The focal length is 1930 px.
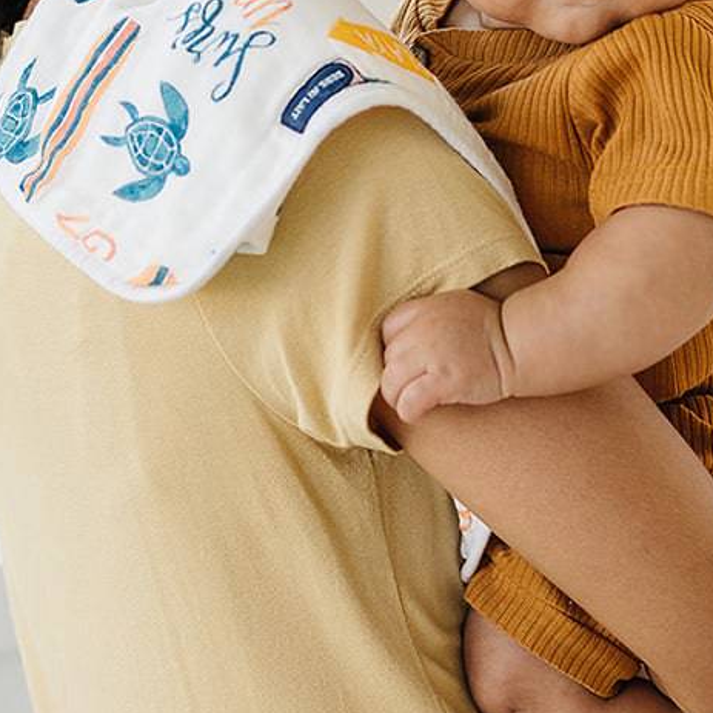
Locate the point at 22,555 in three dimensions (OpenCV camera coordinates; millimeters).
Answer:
(-179, 106, 1042)

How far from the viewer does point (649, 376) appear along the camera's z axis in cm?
101

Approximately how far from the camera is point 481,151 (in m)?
0.86

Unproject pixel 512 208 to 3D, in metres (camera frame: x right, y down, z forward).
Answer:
(0.07, -0.07, 0.86)

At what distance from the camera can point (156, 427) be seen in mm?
910

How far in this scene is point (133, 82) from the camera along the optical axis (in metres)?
0.85

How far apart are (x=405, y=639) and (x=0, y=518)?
0.25 metres

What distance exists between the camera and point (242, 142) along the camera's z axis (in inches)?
32.0

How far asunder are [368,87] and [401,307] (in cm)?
10

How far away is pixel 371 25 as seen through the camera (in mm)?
868

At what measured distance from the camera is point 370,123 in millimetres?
827

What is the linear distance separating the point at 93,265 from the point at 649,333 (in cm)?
25

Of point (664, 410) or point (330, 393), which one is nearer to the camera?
point (330, 393)

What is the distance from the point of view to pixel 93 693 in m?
1.01

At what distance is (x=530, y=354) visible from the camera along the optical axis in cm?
82

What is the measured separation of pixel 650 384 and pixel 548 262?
3.6 inches

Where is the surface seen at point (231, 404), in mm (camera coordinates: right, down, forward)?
(-58, 22, 898)

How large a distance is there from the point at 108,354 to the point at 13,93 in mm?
136

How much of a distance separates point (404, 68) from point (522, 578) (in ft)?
0.88

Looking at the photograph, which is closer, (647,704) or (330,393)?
(330,393)
